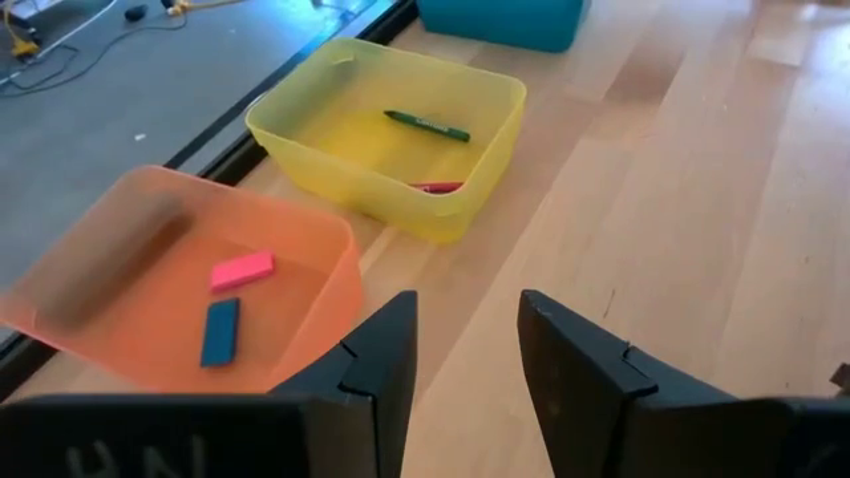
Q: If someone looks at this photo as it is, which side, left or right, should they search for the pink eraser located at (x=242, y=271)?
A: left
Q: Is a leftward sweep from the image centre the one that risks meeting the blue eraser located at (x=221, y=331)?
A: yes
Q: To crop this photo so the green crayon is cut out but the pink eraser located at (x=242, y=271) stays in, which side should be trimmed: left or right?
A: right
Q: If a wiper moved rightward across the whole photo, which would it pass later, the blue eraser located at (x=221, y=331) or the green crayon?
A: the green crayon
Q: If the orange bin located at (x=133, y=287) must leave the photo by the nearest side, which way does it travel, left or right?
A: left
